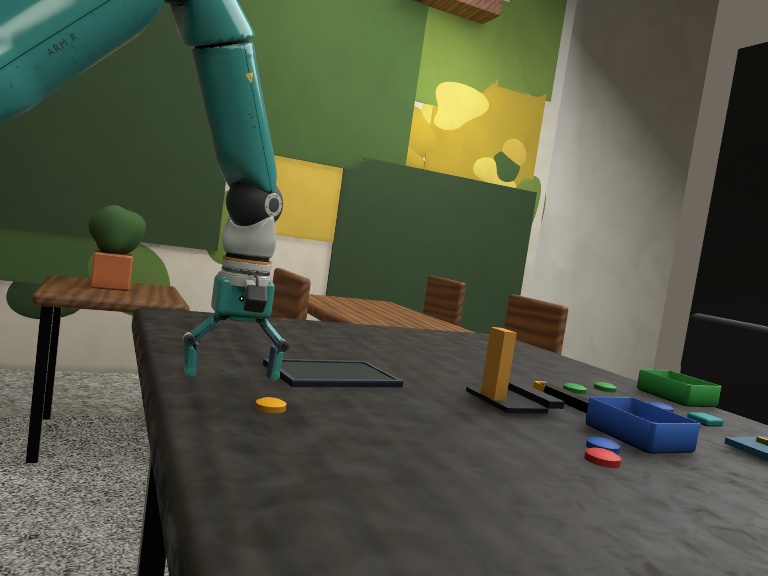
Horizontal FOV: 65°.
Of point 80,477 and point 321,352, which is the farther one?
point 80,477

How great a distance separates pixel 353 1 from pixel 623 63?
8.414ft

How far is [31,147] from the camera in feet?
10.771

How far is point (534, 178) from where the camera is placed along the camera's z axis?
4676mm

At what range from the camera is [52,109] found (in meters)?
3.300

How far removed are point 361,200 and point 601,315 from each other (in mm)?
2620

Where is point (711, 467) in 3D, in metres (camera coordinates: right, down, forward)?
(0.443, 0.243, 0.816)

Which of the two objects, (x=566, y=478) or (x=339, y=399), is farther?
(x=339, y=399)

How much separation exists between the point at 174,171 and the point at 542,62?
9.252 ft

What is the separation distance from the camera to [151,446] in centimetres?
71.8

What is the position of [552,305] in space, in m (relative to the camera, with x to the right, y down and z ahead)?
(0.709, 0.074, 2.536)

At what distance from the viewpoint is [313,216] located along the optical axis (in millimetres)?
3990

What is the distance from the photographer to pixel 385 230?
4.203 meters

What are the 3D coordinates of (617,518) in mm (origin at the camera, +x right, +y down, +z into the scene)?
(233, 230, 601)

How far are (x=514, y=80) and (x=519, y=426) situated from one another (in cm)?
407.6

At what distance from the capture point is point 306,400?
2.821ft

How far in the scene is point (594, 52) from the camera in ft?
16.431

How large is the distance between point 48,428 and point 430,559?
8.693 ft

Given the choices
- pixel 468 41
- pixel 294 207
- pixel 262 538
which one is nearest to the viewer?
pixel 262 538

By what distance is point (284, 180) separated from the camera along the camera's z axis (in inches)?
152.76

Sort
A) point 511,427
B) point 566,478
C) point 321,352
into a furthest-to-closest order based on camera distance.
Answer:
point 321,352 → point 511,427 → point 566,478

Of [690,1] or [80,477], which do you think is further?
[690,1]

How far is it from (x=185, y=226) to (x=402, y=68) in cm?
179.4
